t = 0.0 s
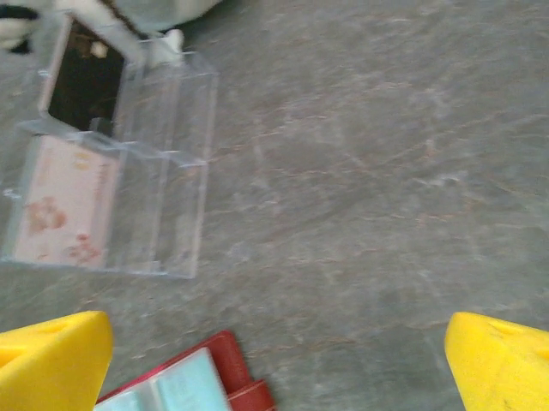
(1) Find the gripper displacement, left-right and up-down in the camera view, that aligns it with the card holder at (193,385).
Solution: Left: 6.0 centimetres; down: 14.5 centimetres.
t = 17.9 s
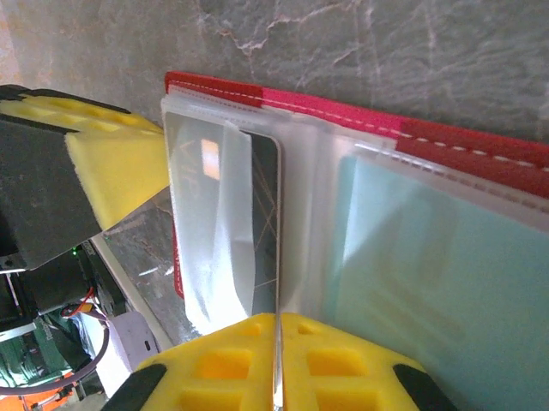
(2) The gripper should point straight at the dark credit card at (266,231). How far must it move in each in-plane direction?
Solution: Left: 0.4 centimetres; up: 2.5 centimetres.
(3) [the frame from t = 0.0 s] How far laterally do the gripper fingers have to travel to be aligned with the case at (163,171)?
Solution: Left: 10.7 centimetres.
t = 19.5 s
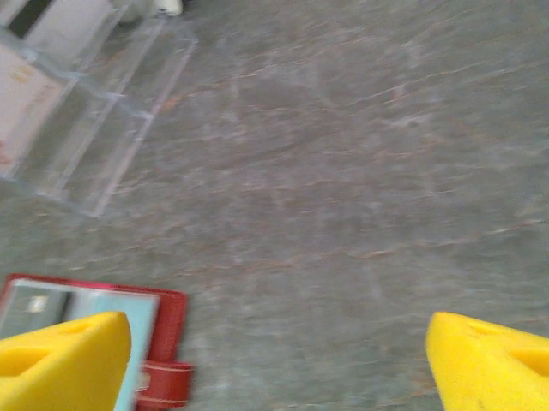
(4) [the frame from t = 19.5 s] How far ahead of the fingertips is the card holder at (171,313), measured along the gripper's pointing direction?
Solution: Approx. 9.1 centimetres.
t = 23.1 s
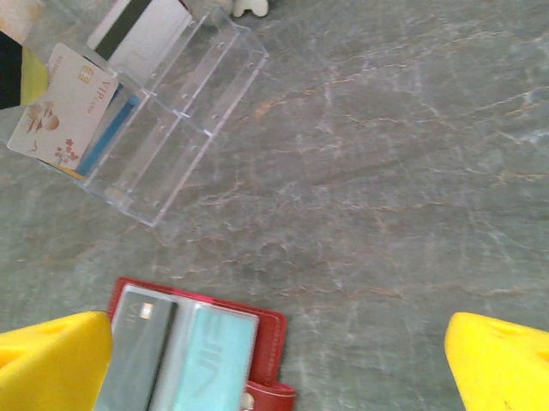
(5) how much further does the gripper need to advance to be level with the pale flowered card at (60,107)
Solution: Approx. 19.1 centimetres.
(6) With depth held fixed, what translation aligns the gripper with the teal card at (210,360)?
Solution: Left: 4.5 centimetres; down: 11.8 centimetres.
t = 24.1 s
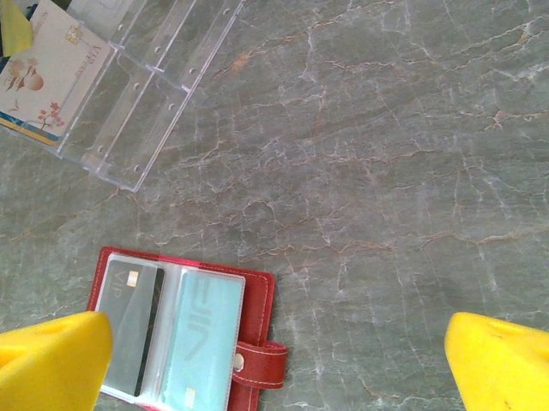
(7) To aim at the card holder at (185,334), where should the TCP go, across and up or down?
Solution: Left: 6.2 centimetres; down: 10.3 centimetres.
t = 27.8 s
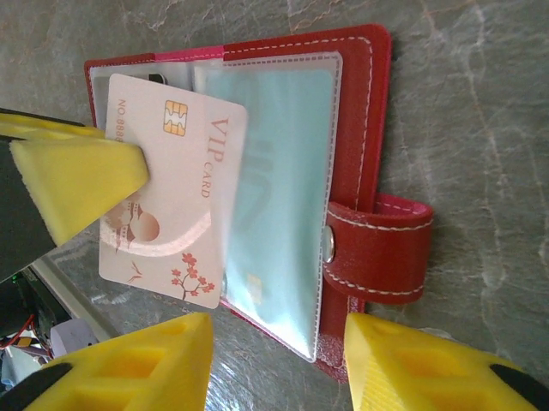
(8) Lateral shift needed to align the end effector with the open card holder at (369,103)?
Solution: Right: 2.2 centimetres.
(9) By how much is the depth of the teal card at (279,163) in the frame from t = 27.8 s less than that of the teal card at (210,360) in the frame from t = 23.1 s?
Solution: 11.8 centimetres.
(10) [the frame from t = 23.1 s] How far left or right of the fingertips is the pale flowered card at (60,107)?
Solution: Left: 16.6 centimetres.
